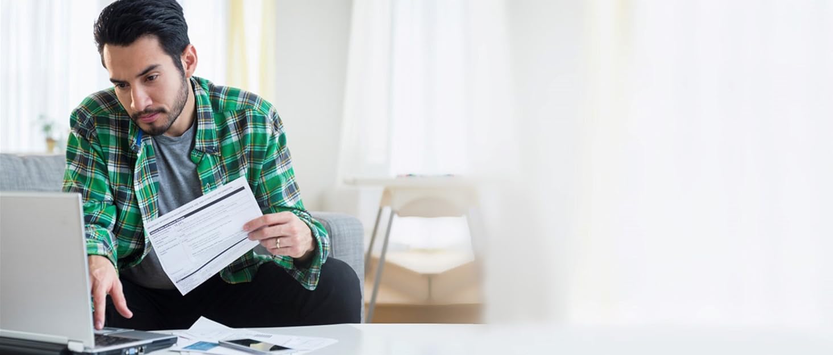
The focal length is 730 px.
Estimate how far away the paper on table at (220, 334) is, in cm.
103.6
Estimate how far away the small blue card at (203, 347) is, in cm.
96.8
